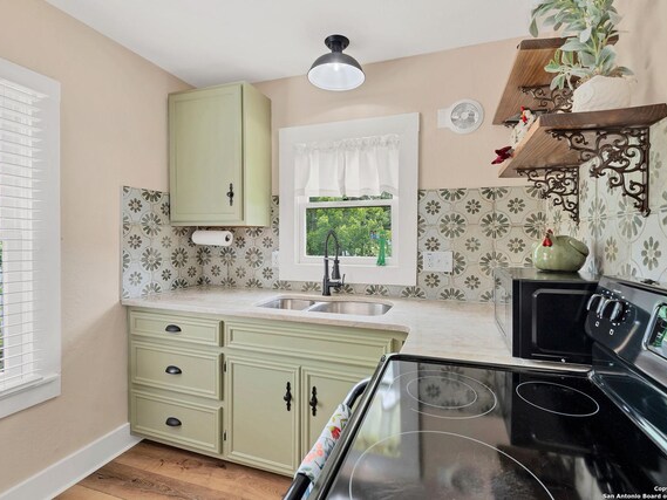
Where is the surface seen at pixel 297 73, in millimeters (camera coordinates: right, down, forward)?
(-247, -1196, 2432)

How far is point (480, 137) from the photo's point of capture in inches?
83.5

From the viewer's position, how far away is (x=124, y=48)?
2118 mm

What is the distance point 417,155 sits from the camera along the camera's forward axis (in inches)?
87.5

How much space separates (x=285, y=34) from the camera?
1.97m

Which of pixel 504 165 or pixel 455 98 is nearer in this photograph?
pixel 504 165

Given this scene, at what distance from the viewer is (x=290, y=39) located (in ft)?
6.60

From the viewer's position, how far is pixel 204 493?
5.81ft

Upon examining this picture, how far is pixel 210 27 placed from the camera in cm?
191

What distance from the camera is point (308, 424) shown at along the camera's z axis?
1.78 m

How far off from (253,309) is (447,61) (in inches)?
72.1

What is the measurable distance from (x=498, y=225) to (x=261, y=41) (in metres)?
1.72

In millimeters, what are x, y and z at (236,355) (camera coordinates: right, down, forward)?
(-520, 563, 1913)

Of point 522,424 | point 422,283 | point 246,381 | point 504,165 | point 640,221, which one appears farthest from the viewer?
point 422,283

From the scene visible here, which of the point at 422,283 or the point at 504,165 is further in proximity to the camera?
the point at 422,283

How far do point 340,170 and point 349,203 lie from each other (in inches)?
8.9

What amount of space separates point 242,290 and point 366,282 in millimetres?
864

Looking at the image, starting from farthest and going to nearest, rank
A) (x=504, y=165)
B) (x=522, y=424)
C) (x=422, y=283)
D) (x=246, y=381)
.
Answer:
(x=422, y=283)
(x=246, y=381)
(x=504, y=165)
(x=522, y=424)

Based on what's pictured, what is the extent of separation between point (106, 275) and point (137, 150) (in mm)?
794

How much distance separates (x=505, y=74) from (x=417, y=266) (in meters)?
1.21

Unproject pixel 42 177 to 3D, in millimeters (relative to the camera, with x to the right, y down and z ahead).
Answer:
(-1385, -346, 1695)

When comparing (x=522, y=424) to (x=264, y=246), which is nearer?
(x=522, y=424)

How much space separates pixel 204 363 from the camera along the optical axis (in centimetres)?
198
